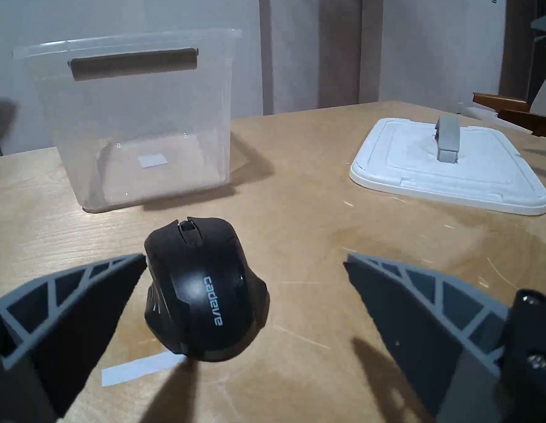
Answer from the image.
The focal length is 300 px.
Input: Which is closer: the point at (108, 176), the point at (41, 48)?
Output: point at (41, 48)
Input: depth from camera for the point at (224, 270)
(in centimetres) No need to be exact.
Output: 17
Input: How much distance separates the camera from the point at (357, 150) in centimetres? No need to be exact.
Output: 43
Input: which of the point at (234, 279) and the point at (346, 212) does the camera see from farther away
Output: point at (346, 212)
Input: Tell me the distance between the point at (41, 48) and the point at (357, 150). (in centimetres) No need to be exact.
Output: 39
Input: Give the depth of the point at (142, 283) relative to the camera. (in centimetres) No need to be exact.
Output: 20
